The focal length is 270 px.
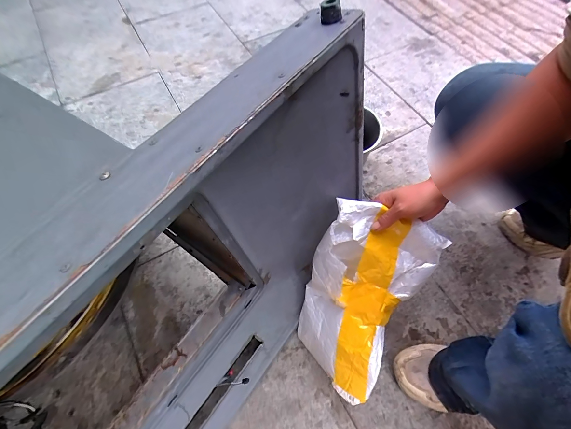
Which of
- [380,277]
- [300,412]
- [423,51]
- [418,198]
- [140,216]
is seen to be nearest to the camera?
[140,216]

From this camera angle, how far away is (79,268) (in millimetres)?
162

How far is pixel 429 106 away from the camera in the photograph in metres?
0.821

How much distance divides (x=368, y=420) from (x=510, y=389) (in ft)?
1.251

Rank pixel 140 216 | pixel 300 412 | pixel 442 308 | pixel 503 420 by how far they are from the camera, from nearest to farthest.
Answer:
pixel 140 216 → pixel 503 420 → pixel 300 412 → pixel 442 308

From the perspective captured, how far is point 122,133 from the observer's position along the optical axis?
82.4 cm

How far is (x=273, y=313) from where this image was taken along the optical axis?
19.52 inches

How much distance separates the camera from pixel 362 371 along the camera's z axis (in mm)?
418

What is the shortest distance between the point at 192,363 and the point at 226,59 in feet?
3.403

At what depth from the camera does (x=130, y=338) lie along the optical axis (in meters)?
0.551

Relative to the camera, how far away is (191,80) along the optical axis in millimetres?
963

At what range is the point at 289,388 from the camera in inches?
19.91

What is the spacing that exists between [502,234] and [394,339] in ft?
1.225

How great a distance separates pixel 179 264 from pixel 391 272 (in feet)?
1.465

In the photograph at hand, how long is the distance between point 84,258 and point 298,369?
46.7 centimetres

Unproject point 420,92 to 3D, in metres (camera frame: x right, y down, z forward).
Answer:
(0.420, -0.378, 0.845)

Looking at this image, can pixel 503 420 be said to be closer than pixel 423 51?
Yes

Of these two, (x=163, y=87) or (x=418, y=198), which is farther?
(x=163, y=87)

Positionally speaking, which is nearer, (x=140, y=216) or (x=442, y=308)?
(x=140, y=216)

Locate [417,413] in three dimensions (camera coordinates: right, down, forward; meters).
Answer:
(0.237, 0.356, 0.487)

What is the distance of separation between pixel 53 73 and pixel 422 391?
149.5 cm

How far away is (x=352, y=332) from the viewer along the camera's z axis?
1.419 ft

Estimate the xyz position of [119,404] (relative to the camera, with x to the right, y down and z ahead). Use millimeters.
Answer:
(-305, 348, 499)
